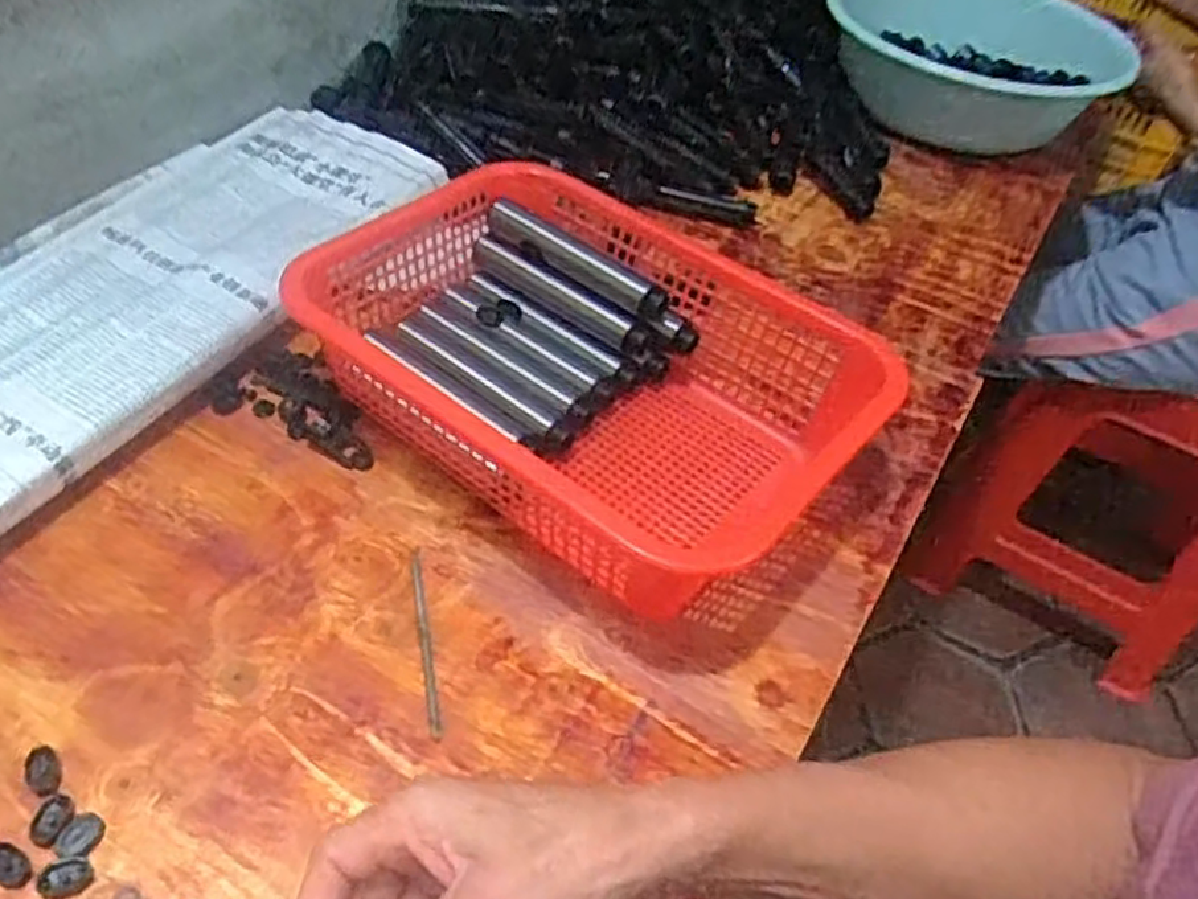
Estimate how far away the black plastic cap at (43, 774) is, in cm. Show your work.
Opposite edges: (43, 744), (43, 797)
Real span ≈ 2.5 cm
Span in the image = 797 − 744 = 53 px
Focal length ≈ 940 px
Distance = focal length × real span / span in the image = 940 × 2.5 / 53 = 44.3 cm
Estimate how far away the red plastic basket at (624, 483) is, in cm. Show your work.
Opposite edges: (388, 211), (798, 522)
Real span ≈ 33.5 cm
Span in the image = √((798 − 388)² + (522 − 211)²) = 515 px
Distance = focal length × real span / span in the image = 940 × 33.5 / 515 = 61.1 cm
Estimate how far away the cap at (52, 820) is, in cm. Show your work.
Opposite edges: (69, 796), (32, 842)
Real span ≈ 2.7 cm
Span in the image = √((69 − 32)² + (842 − 796)²) = 59 px
Distance = focal length × real span / span in the image = 940 × 2.7 / 59 = 43.0 cm
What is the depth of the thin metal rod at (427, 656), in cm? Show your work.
Opposite edges: (413, 553), (437, 737)
Real span ≈ 10.2 cm
Span in the image = √((437 − 413)² + (737 − 553)²) = 186 px
Distance = focal length × real span / span in the image = 940 × 10.2 / 186 = 51.5 cm
